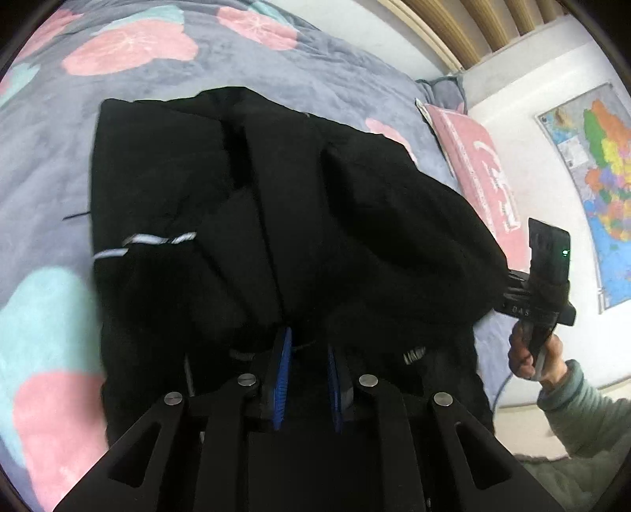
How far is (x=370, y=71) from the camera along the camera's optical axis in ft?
1.808

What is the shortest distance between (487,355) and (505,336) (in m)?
0.193

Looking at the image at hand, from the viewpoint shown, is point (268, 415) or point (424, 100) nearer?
point (268, 415)

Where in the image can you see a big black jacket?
(276, 197)

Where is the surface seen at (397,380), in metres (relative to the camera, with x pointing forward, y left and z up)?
(0.225, -0.090, -0.118)

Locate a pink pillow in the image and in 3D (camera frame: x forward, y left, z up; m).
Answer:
(485, 177), at (0.618, -0.581, 0.300)

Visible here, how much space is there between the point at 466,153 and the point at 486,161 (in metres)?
0.096

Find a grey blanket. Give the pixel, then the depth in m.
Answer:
(276, 59), 0.346 m

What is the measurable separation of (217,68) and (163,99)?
0.124 metres

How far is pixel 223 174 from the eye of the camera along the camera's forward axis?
0.530ft

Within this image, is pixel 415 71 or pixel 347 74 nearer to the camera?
pixel 347 74

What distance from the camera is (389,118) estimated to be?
1.718 ft

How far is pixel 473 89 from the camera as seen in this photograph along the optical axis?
644 millimetres

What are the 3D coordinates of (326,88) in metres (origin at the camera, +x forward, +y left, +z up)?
(0.402, -0.033, 0.367)

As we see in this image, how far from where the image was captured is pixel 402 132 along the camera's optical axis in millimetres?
543

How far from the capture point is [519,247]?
621mm

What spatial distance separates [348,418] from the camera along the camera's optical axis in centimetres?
6.4

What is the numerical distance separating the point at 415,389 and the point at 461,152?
0.760 m

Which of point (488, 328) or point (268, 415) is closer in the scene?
point (268, 415)

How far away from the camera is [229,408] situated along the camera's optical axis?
2.39 inches
